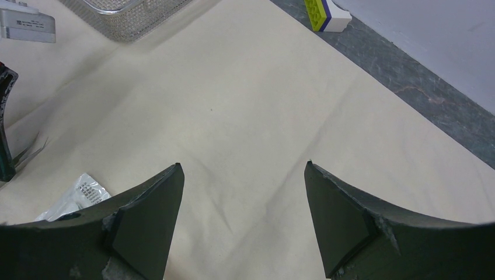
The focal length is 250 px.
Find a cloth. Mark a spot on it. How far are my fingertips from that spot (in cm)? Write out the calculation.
Where the fingertips would meet: pixel (243, 169), depth ≈ 15.0 cm
Cloth: pixel (231, 97), depth ≈ 35.8 cm
Forward = object depth − fingertip depth = 35.8 − 15.0 = 20.8 cm
Right of the fingertips ≈ -1.9 cm
Down from the fingertips ≈ -7.8 cm
Straight-line distance = √(forward² + right² + down²) = √(20.8² + (-1.9)² + (-7.8)²) = 22.3 cm
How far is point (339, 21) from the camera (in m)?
0.426
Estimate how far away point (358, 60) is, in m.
0.434
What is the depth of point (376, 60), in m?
0.444
